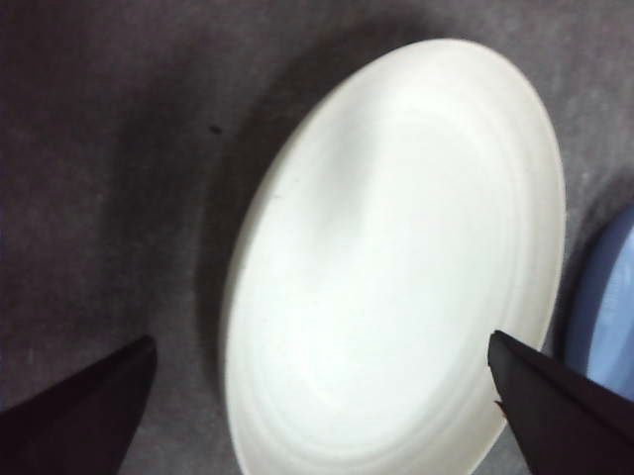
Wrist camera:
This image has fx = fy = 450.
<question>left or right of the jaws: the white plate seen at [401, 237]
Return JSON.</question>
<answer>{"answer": "right"}</answer>
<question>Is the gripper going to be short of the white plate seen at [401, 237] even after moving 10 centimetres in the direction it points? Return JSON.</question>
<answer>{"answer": false}</answer>
